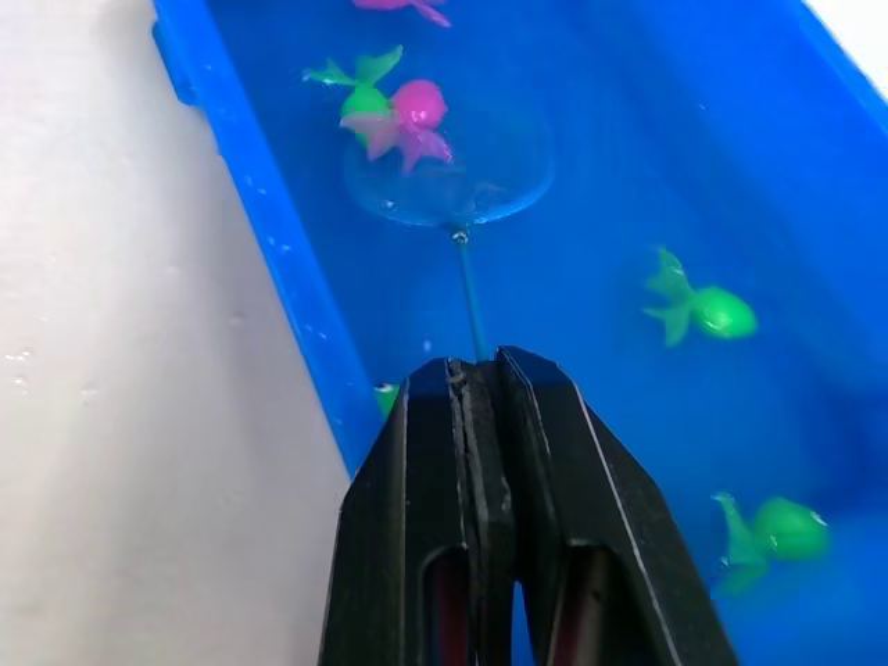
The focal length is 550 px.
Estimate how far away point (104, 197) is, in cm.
18.3
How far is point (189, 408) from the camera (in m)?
0.163
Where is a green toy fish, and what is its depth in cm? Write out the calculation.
Pixel: (716, 311)
Opposite edges: (645, 284), (729, 339)
Size in the image = sqrt((729 - 645)^2 + (339 - 284)^2) = 100 px
Actual size ≈ 3.3 cm
Depth = focal length * actual size / size in the image = 550 * 3.3 / 100 = 18.1 cm
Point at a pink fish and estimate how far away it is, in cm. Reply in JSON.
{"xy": [408, 125], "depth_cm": 16.8}
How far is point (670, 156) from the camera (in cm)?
20.5
